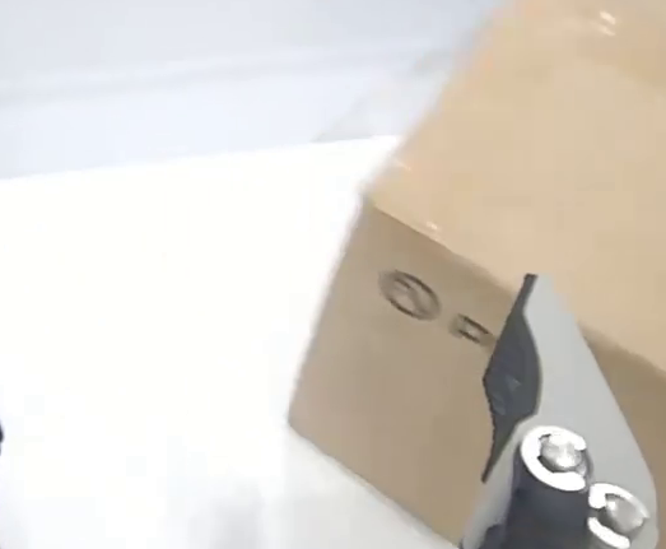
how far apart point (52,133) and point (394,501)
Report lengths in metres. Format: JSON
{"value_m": 1.289}
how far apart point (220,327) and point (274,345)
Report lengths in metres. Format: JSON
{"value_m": 0.031}
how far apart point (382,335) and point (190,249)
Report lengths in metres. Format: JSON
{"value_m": 0.177}
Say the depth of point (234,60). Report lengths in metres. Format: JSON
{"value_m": 1.592}
